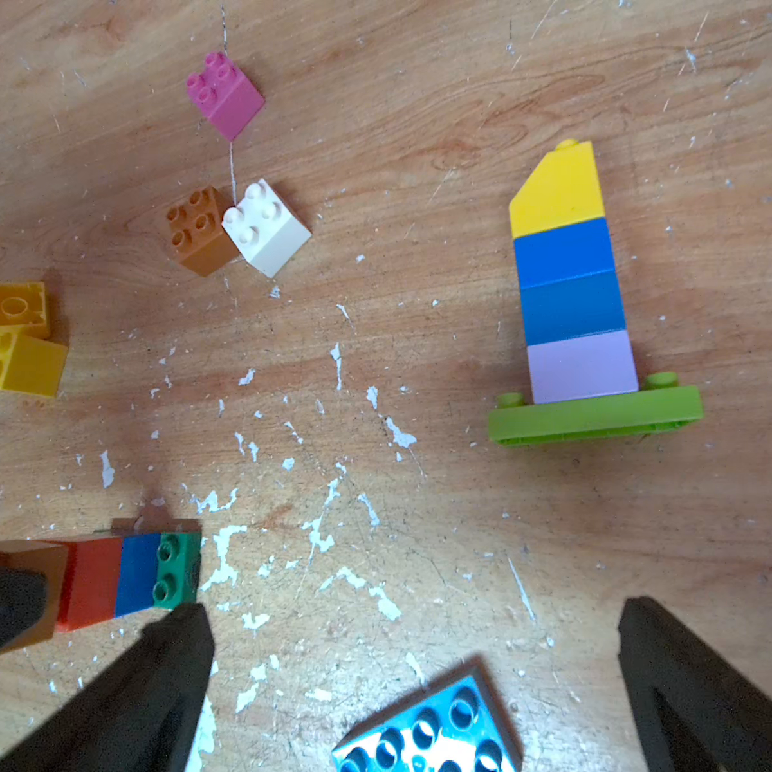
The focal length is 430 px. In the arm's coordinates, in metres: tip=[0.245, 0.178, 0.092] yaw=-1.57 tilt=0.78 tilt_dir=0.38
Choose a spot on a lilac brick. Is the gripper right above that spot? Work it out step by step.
Lilac brick: at (582, 364)
Spot straight below the gripper: (486, 567)
Gap right in the image ≈ 0.040 m
Gap up in the image ≈ 0.065 m
Image right, in the arm's axes = (cos(yaw), sin(yaw)) = (cos(-1.57), sin(-1.57)) = (0.001, -1.000)
Image up, in the arm's axes = (-sin(yaw), cos(yaw)) = (1.000, 0.001)
Move = gap right × image right + gap up × image up = 0.040 × (0.001, -1.000) + 0.065 × (1.000, 0.001) = (0.065, -0.040) m
Goal = tip + move = (0.245, 0.178) + (0.065, -0.040) = (0.310, 0.138) m
Length of the move = √(0.065² + (-0.040)²) = 0.076 m
Lined up (within 0.02 m)? 0.076 ≥ 0.02, so no
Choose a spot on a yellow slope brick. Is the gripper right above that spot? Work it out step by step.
Yellow slope brick: at (558, 193)
Spot straight below the gripper: (486, 567)
Gap right in the image ≈ 0.037 m
Gap up in the image ≈ 0.125 m
Image right, in the arm's axes = (cos(yaw), sin(yaw)) = (cos(-1.57), sin(-1.57)) = (0.001, -1.000)
Image up, in the arm's axes = (-sin(yaw), cos(yaw)) = (1.000, 0.001)
Move = gap right × image right + gap up × image up = 0.037 × (0.001, -1.000) + 0.125 × (1.000, 0.001) = (0.125, -0.037) m
Goal = tip + move = (0.245, 0.178) + (0.125, -0.037) = (0.370, 0.141) m
Length of the move = √(0.125² + (-0.037)²) = 0.130 m
Lined up (within 0.02 m)? 0.130 ≥ 0.02, so no
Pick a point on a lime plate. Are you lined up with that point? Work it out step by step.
Lime plate: at (595, 417)
Spot straight below the gripper: (486, 567)
Gap right in the image ≈ 0.043 m
Gap up in the image ≈ 0.049 m
Image right, in the arm's axes = (cos(yaw), sin(yaw)) = (cos(-1.57), sin(-1.57)) = (0.001, -1.000)
Image up, in the arm's axes = (-sin(yaw), cos(yaw)) = (1.000, 0.001)
Move = gap right × image right + gap up × image up = 0.043 × (0.001, -1.000) + 0.049 × (1.000, 0.001) = (0.049, -0.043) m
Goal = tip + move = (0.245, 0.178) + (0.049, -0.043) = (0.294, 0.135) m
Length of the move = √(0.049² + (-0.043)²) = 0.065 m
Lined up (within 0.02 m)? 0.065 ≥ 0.02, so no
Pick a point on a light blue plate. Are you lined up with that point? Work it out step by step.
Light blue plate: at (431, 729)
Spot straight below the gripper: (486, 567)
Gap right in the image ≈ -0.018 m
Gap up in the image ≈ -0.049 m
Image right, in the arm's axes = (cos(yaw), sin(yaw)) = (cos(-1.57), sin(-1.57)) = (0.001, -1.000)
Image up, in the arm's axes = (-sin(yaw), cos(yaw)) = (1.000, 0.001)
Move = gap right × image right + gap up × image up = -0.018 × (0.001, -1.000) + (-0.049) × (1.000, 0.001) = (-0.049, 0.018) m
Goal = tip + move = (0.245, 0.178) + (-0.049, 0.018) = (0.196, 0.196) m
Length of the move = √((-0.049)² + 0.018²) = 0.052 m
Lined up (within 0.02 m)? 0.052 ≥ 0.02, so no
